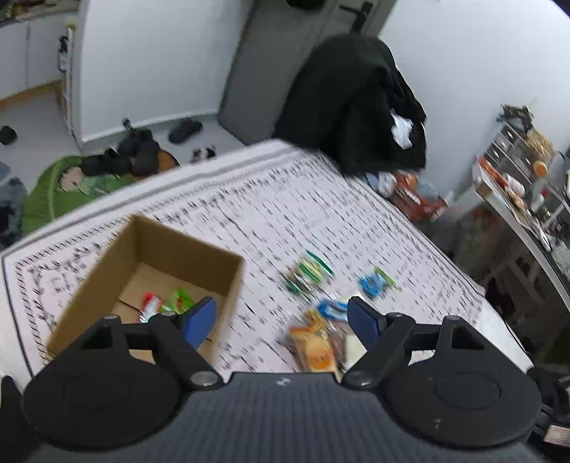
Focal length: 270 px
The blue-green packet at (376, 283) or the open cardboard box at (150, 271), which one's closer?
It's the open cardboard box.

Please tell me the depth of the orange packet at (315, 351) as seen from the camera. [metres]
I'd say 0.29 metres.

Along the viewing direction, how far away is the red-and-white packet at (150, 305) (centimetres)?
The camera is 29 centimetres from the red-and-white packet at (150, 305).

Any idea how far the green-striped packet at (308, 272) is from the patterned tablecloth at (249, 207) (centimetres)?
I'd say 17 centimetres.

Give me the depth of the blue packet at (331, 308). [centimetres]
It's 36 centimetres away.

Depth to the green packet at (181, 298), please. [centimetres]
Estimated at 29 centimetres.

